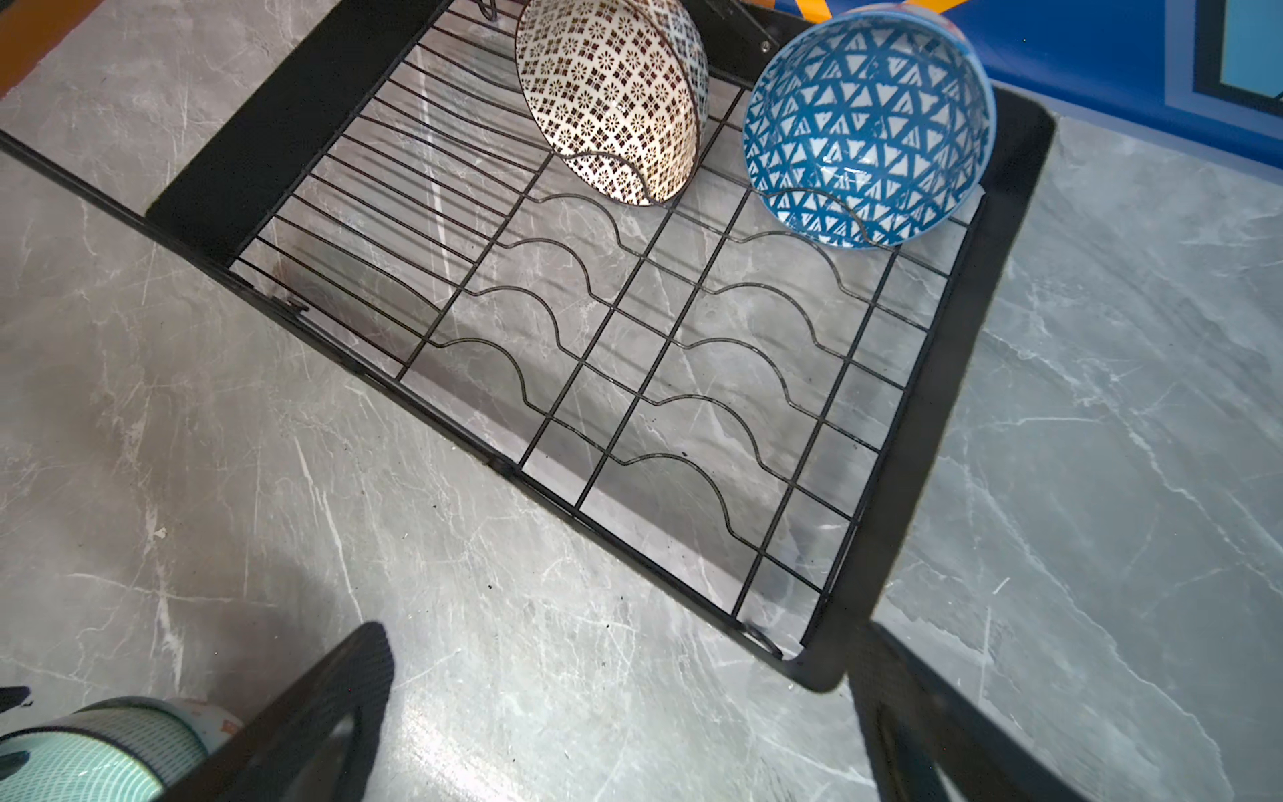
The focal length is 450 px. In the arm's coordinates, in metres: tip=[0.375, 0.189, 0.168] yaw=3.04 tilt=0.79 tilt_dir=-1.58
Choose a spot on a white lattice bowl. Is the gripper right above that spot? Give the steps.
White lattice bowl: at (612, 62)
Where the gripper would land: (647, 586)
Gap right in the picture ~ -0.015 m
Gap up in the picture ~ 0.283 m
Picture right, in the arm's axes = (cos(yaw), sin(yaw)) = (cos(3.04), sin(3.04)) = (-0.995, 0.101)
Picture up, in the arm's axes = (-sin(yaw), cos(yaw)) = (-0.101, -0.995)
Move = gap right * picture right + gap up * picture up = -0.015 * (-0.995, 0.101) + 0.283 * (-0.101, -0.995) = (-0.014, -0.283) m
Goal = tip + move = (0.375, 0.189) + (-0.014, -0.283) = (0.361, -0.094) m
Length of the move = sqrt((-0.014)**2 + (-0.283)**2) = 0.283 m
Lined up (within 0.02 m)? 0.283 >= 0.02, so no
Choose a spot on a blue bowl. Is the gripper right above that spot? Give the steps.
Blue bowl: at (871, 118)
Where the gripper would land: (647, 586)
Gap right in the picture ~ 0.135 m
Gap up in the picture ~ 0.238 m
Picture right, in the arm's axes = (cos(yaw), sin(yaw)) = (cos(3.04), sin(3.04)) = (-0.995, 0.101)
Picture up, in the arm's axes = (-sin(yaw), cos(yaw)) = (-0.101, -0.995)
Move = gap right * picture right + gap up * picture up = 0.135 * (-0.995, 0.101) + 0.238 * (-0.101, -0.995) = (-0.158, -0.223) m
Goal = tip + move = (0.375, 0.189) + (-0.158, -0.223) = (0.217, -0.034) m
Length of the move = sqrt((-0.158)**2 + (-0.223)**2) = 0.273 m
Lined up (within 0.02 m)? 0.273 >= 0.02, so no
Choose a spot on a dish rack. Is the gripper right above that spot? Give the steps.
Dish rack: at (701, 377)
Where the gripper would land: (647, 586)
Gap right in the picture ~ 0.034 m
Gap up in the picture ~ 0.109 m
Picture right, in the arm's axes = (cos(yaw), sin(yaw)) = (cos(3.04), sin(3.04)) = (-0.995, 0.101)
Picture up, in the arm's axes = (-sin(yaw), cos(yaw)) = (-0.101, -0.995)
Move = gap right * picture right + gap up * picture up = 0.034 * (-0.995, 0.101) + 0.109 * (-0.101, -0.995) = (-0.045, -0.105) m
Goal = tip + move = (0.375, 0.189) + (-0.045, -0.105) = (0.330, 0.084) m
Length of the move = sqrt((-0.045)**2 + (-0.105)**2) = 0.114 m
Lined up (within 0.02 m)? 0.114 >= 0.02, so no
